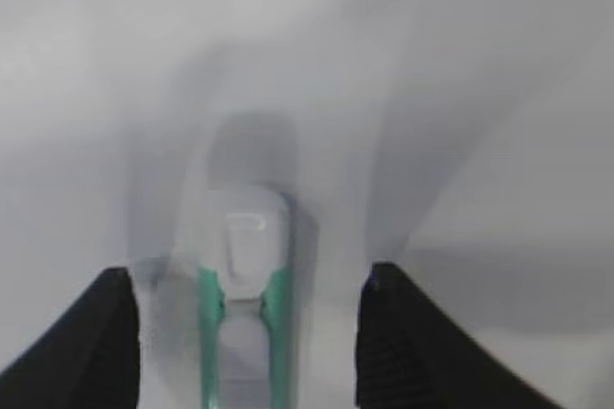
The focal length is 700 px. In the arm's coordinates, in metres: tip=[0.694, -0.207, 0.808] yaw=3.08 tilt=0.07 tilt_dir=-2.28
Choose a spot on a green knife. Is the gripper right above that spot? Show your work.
Green knife: at (248, 338)
Spot straight below the gripper: (244, 285)
Gap right in the picture ≈ -0.001 m
Gap up in the picture ≈ -0.007 m
Picture right, in the arm's axes = (cos(yaw), sin(yaw)) = (cos(3.08), sin(3.08)) = (-0.998, 0.062)
Picture up, in the arm's axes = (-sin(yaw), cos(yaw)) = (-0.062, -0.998)
Move = gap right × picture right + gap up × picture up = -0.001 × (-0.998, 0.062) + (-0.007) × (-0.062, -0.998) = (0.001, 0.007) m
Goal = tip + move = (0.694, -0.207) + (0.001, 0.007) = (0.695, -0.200) m
Length of the move = √(0.001² + 0.007²) = 0.007 m
Lined up (within 0.02 m)? 0.007 < 0.02, so yes
